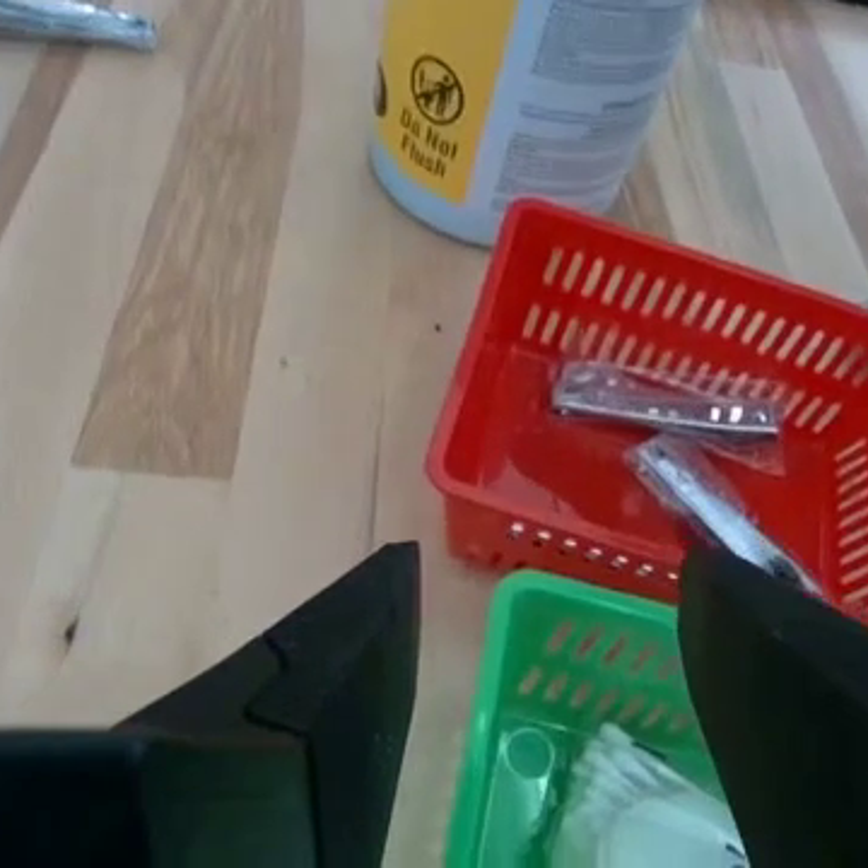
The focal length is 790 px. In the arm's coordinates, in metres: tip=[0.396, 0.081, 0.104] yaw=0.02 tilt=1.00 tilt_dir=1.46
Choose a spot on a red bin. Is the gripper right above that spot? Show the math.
Red bin: at (500, 471)
Going straight down, the gripper lands at: (468, 701)
Gap right in the image ≈ 0.020 m
Gap up in the image ≈ 0.091 m
Image right, in the arm's axes = (cos(yaw), sin(yaw)) = (cos(0.02), sin(0.02)) = (1.000, 0.020)
Image up, in the arm's axes = (-sin(yaw), cos(yaw)) = (-0.020, 1.000)
Move = gap right · image right + gap up · image up = 0.020 · (1.000, 0.020) + 0.091 · (-0.020, 1.000) = (0.018, 0.091) m
Goal = tip + move = (0.396, 0.081) + (0.018, 0.091) = (0.414, 0.172) m
Distance to move = √(0.018² + 0.091²) = 0.093 m
Lined up (within 0.02 m)? 0.093 ≥ 0.02, so no
